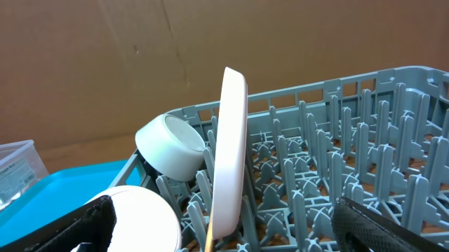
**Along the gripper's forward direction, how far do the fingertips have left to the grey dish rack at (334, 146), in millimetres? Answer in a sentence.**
The approach depth from the fingertips to the grey dish rack at (334, 146) is about 288 mm.

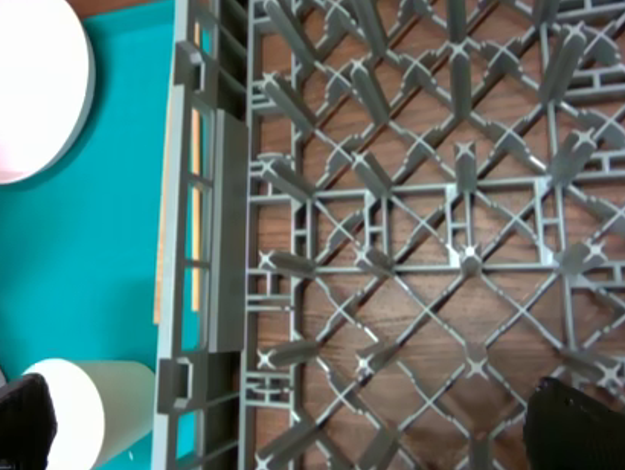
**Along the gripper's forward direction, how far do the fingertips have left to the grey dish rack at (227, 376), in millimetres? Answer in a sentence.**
The approach depth from the fingertips to the grey dish rack at (227, 376) is about 193 mm.

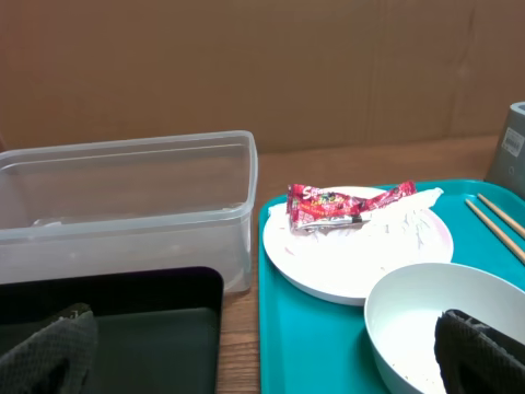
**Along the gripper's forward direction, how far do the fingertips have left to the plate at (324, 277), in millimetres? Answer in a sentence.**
The approach depth from the fingertips to the plate at (324, 277) is about 182 mm.

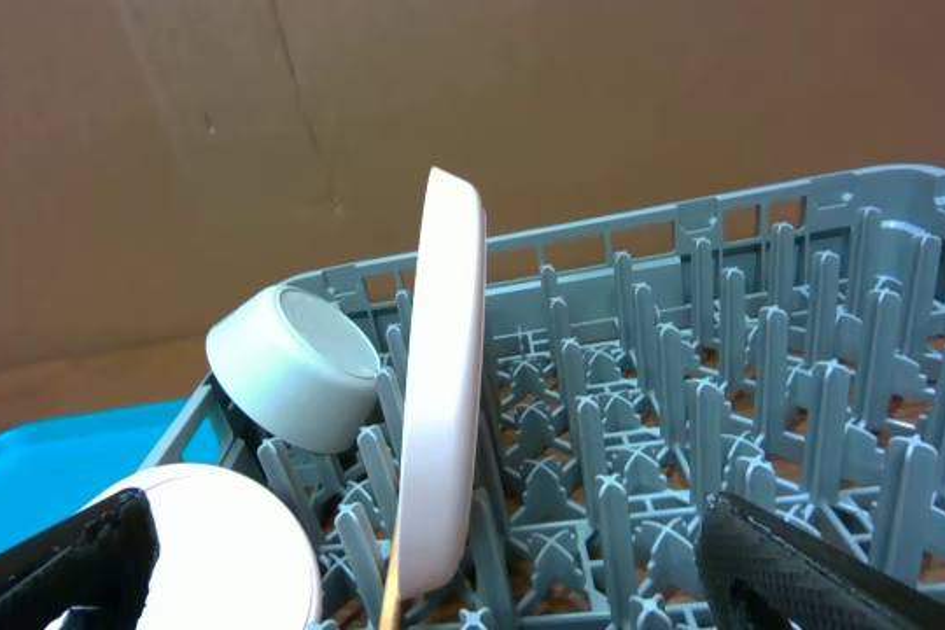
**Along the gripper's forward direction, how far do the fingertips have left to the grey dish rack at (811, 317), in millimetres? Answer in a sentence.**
The approach depth from the fingertips to the grey dish rack at (811, 317) is about 256 mm.

